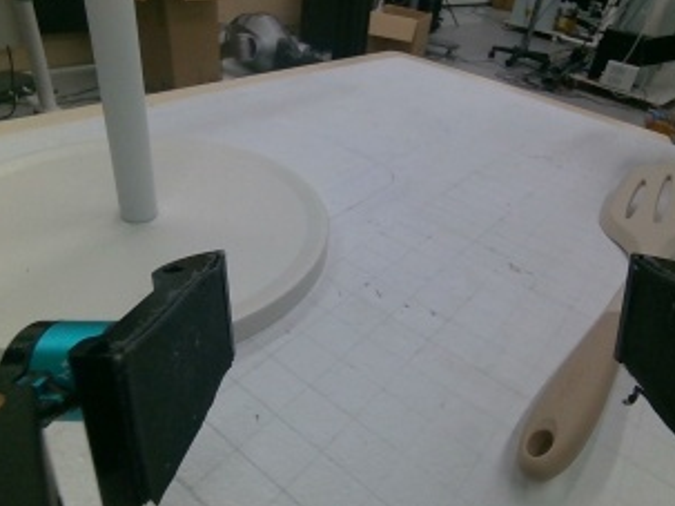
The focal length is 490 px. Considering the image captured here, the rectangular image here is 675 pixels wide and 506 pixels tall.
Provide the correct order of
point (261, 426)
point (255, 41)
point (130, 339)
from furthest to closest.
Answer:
point (255, 41), point (261, 426), point (130, 339)

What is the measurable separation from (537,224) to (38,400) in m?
0.328

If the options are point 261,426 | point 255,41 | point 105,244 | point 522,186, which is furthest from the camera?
point 255,41

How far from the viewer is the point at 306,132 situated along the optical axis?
1.398 feet

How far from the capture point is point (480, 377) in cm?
21.4

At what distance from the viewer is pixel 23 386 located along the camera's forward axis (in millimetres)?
67

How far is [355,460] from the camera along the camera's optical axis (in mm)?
178

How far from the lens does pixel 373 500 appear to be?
16.6cm

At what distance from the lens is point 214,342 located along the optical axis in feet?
0.292

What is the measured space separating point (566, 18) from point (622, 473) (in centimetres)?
537.3

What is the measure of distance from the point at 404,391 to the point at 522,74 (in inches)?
141.86

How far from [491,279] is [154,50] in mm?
2227

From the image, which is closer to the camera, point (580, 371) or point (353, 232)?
point (580, 371)

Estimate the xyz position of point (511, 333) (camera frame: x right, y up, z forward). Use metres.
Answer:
(0.089, -0.041, 0.241)

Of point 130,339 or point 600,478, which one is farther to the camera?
point 600,478

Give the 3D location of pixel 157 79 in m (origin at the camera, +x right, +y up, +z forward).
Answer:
(-0.798, 0.775, 2.220)

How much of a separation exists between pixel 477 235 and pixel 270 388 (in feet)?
0.590

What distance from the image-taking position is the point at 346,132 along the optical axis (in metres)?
0.437

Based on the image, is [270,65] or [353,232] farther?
[270,65]

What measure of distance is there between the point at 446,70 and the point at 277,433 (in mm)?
605

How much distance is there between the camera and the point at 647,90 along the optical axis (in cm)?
307.8

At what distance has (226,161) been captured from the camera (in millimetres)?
341

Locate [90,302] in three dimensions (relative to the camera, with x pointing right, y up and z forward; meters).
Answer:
(-0.106, -0.021, 0.218)
